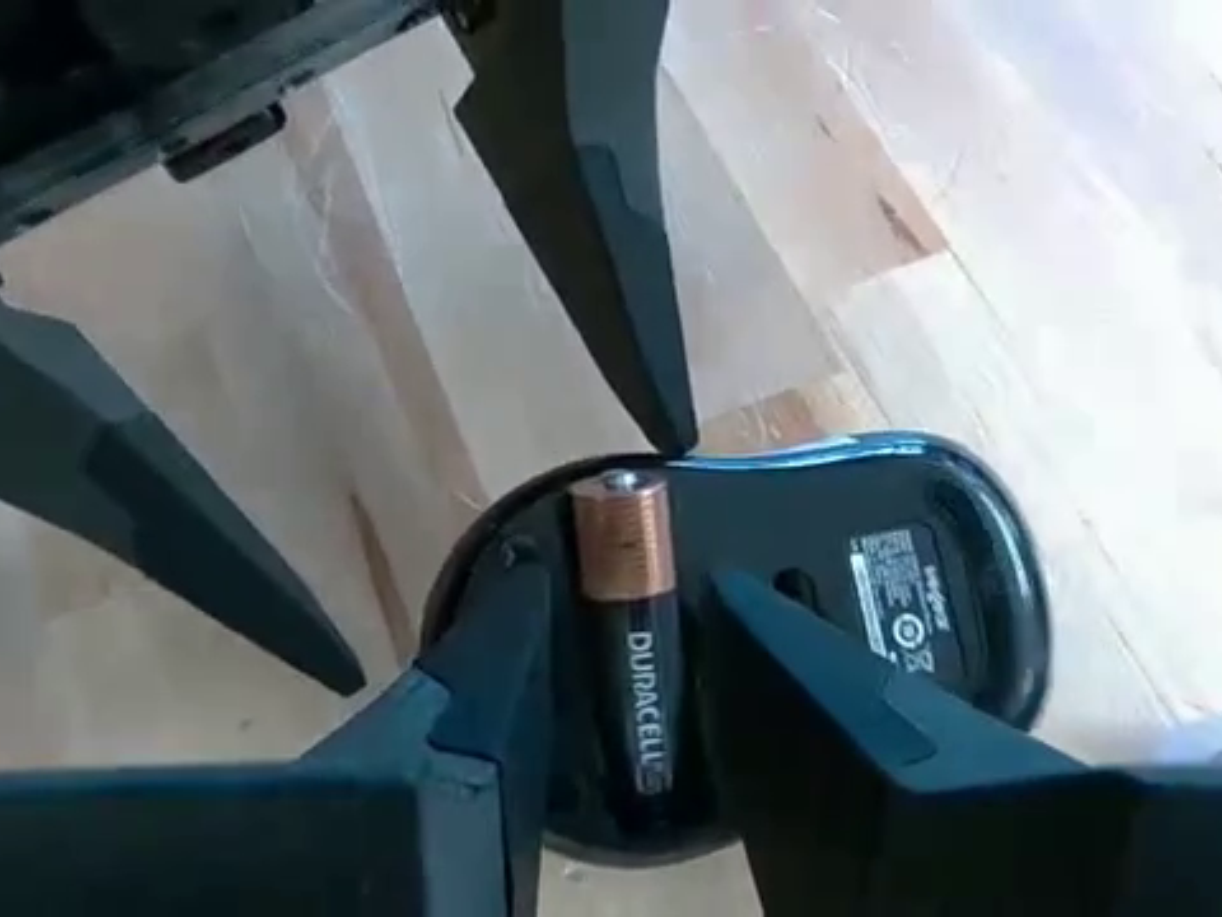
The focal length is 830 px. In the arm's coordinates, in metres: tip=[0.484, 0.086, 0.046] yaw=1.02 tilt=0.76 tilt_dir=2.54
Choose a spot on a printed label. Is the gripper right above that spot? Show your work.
Printed label: pixel (889, 587)
Spot straight below the gripper: (636, 612)
Error right in the picture ≈ 0.041 m
Error up in the picture ≈ 0.006 m
Picture right, in the arm's axes = (cos(yaw), sin(yaw)) = (cos(1.02), sin(1.02)) = (0.523, 0.852)
Picture up, in the arm's axes = (-sin(yaw), cos(yaw)) = (-0.852, 0.523)
Move = error right · picture right + error up · picture up = 0.041 · (0.523, 0.852) + 0.006 · (-0.852, 0.523) = (0.016, 0.038) m
New position = tip + move = (0.484, 0.086) + (0.016, 0.038) = (0.500, 0.124) m
Distance to move = √(0.016² + 0.038²) = 0.041 m
Lined up (within 0.02 m)? 0.041 ≥ 0.02, so no
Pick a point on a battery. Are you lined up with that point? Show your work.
Battery: pixel (627, 648)
Spot straight below the gripper: (636, 612)
Error right in the picture ≈ -0.001 m
Error up in the picture ≈ -0.004 m
Picture right, in the arm's axes = (cos(yaw), sin(yaw)) = (cos(1.02), sin(1.02)) = (0.523, 0.852)
Picture up, in the arm's axes = (-sin(yaw), cos(yaw)) = (-0.852, 0.523)
Move = error right · picture right + error up · picture up = -0.001 · (0.523, 0.852) + (-0.004) · (-0.852, 0.523) = (0.003, -0.003) m
New position = tip + move = (0.484, 0.086) + (0.003, -0.003) = (0.487, 0.083) m
Distance to move = √(0.003² + (-0.003)²) = 0.004 m
Lined up (within 0.02 m)? 0.004 < 0.02, so yes
